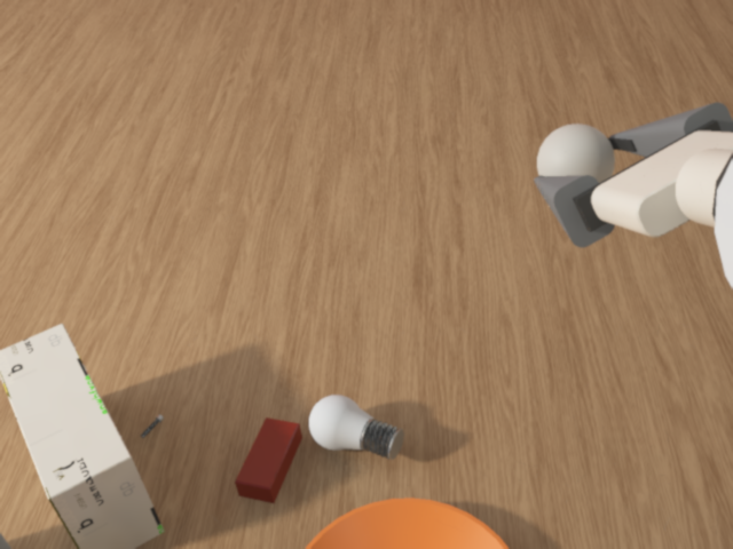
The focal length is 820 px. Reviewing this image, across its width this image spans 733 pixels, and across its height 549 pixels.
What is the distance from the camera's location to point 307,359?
73.5 centimetres

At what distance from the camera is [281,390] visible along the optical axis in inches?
27.96

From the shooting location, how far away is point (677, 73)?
1.06 metres

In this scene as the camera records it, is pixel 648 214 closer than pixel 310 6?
Yes

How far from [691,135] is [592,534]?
0.28 metres

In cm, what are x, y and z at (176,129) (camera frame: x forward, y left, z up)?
(106.7, 24.6, 18.8)

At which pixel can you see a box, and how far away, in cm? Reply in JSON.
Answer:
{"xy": [76, 445], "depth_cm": 56.5}

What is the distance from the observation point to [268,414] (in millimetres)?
691

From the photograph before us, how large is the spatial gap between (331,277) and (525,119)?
1.175 feet

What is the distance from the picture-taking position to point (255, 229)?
889 millimetres

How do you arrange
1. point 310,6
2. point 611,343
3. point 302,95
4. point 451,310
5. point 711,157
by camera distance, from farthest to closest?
point 310,6 > point 302,95 > point 451,310 > point 611,343 > point 711,157

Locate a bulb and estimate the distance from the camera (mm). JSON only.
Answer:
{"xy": [353, 428], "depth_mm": 629}

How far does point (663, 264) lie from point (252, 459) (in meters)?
0.43

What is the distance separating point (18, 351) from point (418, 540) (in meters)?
0.34

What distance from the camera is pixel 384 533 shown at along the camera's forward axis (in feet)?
1.91

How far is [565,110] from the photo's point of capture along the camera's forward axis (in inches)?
40.17

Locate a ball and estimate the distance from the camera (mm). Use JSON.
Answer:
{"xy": [576, 153], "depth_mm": 591}

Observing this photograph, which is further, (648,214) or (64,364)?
(64,364)

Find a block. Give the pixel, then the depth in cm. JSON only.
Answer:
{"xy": [269, 460], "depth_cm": 63.0}

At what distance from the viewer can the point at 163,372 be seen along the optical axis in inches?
29.09

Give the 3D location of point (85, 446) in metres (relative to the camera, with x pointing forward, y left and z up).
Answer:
(0.563, 0.193, -0.118)
